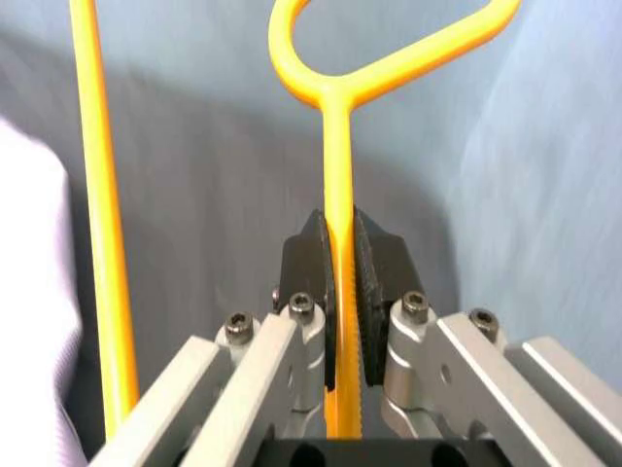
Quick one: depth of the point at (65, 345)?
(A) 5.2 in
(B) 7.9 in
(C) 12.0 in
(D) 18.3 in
(B) 7.9 in
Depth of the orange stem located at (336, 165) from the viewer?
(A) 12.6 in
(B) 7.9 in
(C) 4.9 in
(C) 4.9 in
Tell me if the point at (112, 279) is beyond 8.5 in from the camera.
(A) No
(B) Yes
(A) No
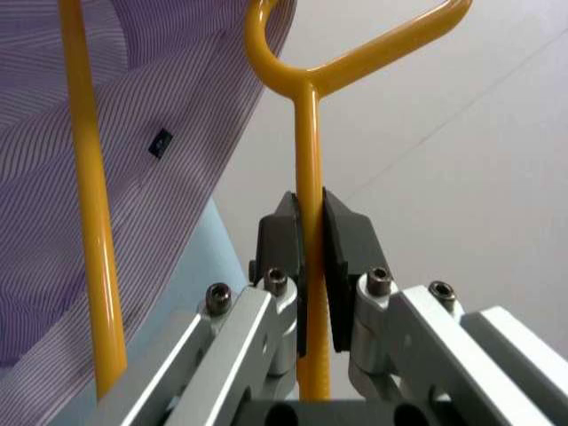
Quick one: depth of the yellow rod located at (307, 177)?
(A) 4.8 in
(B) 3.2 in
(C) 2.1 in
(A) 4.8 in
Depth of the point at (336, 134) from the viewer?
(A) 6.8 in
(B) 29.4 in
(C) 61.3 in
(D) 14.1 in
(B) 29.4 in
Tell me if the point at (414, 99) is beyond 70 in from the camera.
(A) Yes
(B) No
(B) No
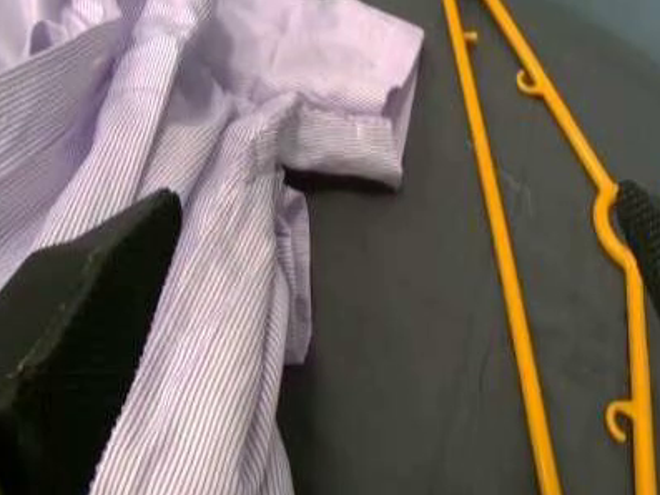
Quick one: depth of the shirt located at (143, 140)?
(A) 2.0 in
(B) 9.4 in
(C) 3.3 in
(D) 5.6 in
(B) 9.4 in
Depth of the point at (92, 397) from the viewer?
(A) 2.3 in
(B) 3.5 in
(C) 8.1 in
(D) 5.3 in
(B) 3.5 in
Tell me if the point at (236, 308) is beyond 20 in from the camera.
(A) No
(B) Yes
(A) No
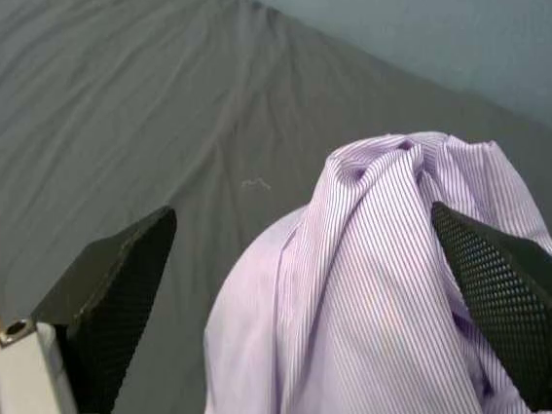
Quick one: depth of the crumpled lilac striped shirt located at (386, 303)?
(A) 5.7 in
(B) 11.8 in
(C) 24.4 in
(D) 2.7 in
(A) 5.7 in
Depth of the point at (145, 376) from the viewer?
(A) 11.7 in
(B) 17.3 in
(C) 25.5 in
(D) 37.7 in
(A) 11.7 in
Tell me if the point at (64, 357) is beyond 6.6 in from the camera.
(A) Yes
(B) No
(B) No
